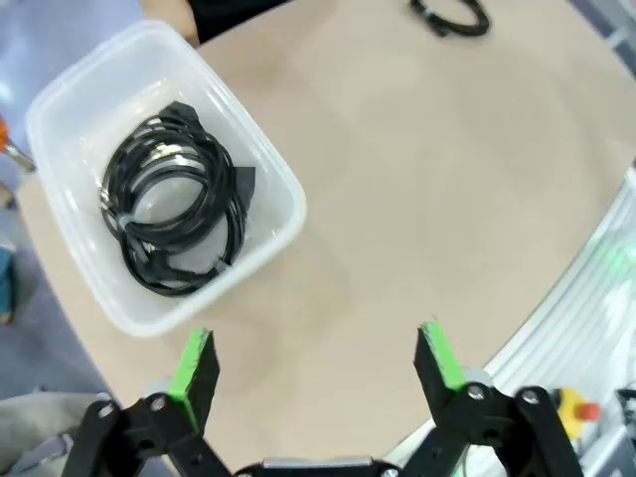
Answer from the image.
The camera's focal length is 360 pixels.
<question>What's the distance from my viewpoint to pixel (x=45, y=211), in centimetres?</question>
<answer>40.4 centimetres.</answer>
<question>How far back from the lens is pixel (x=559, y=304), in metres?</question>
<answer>0.581 metres.</answer>
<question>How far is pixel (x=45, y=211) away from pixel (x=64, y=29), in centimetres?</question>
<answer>202.1 centimetres.</answer>
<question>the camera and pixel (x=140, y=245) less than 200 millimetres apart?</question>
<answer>Nope.</answer>
